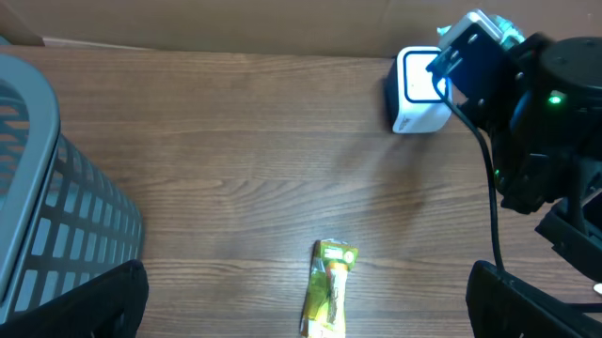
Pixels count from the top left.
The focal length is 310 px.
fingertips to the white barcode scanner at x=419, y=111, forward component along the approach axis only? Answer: 40.3 centimetres
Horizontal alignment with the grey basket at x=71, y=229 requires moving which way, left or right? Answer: left
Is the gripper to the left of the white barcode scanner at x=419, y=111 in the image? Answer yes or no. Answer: yes
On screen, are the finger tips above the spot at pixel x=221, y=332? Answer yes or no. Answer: yes
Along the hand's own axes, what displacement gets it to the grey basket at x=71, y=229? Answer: left 19.8 centimetres, down 8.8 centimetres, forward 13.9 centimetres
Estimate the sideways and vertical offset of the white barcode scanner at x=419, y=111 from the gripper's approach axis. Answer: right 18.3 centimetres, down 5.6 centimetres
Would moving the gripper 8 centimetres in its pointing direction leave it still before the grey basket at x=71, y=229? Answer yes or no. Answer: yes
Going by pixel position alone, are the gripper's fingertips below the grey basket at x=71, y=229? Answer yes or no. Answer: yes
